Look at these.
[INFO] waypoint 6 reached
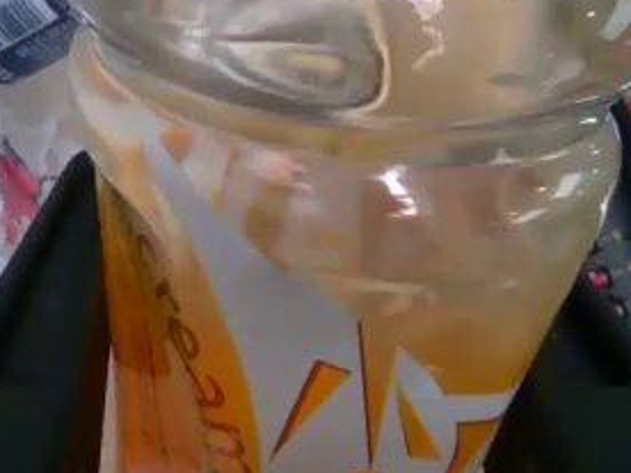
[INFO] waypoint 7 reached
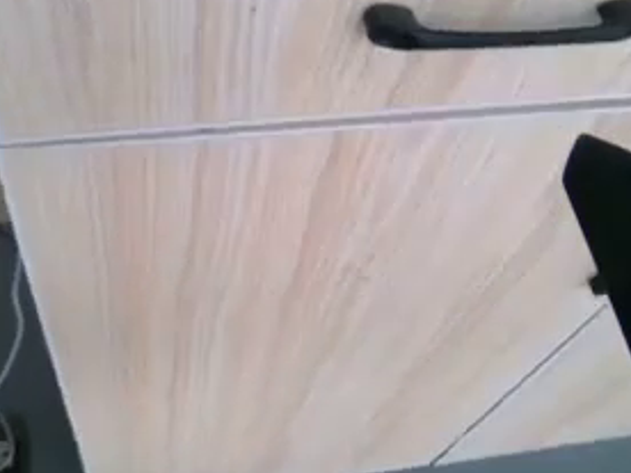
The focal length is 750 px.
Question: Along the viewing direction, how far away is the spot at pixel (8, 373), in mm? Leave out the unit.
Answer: 1068

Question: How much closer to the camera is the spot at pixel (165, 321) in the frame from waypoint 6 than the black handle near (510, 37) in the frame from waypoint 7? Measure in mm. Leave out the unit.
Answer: 274

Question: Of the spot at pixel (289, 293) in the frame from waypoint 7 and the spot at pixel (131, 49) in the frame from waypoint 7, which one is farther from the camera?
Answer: spot at pixel (289, 293) in the frame from waypoint 7

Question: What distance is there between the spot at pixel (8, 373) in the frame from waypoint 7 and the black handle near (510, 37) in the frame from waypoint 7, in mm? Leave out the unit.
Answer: 939

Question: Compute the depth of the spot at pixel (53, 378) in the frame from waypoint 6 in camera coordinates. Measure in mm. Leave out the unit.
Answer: 77

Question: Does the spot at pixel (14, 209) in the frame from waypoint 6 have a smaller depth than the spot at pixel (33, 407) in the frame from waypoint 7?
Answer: yes

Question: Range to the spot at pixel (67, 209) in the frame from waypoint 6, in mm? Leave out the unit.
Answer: 101

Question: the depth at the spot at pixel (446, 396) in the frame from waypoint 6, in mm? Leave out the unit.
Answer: 82

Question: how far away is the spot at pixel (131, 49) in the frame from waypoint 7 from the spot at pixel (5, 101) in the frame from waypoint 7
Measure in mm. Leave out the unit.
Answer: 64

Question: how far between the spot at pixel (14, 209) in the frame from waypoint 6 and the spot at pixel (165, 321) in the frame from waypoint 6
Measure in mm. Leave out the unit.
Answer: 284

